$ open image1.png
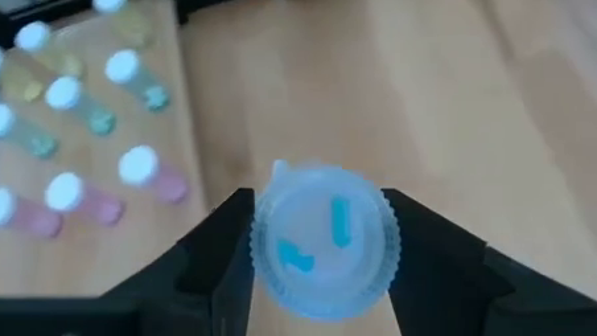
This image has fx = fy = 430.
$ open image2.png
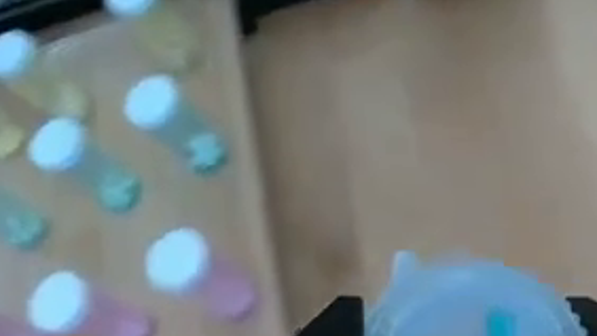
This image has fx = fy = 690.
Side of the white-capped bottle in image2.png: left.
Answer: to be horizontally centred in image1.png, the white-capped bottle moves right.
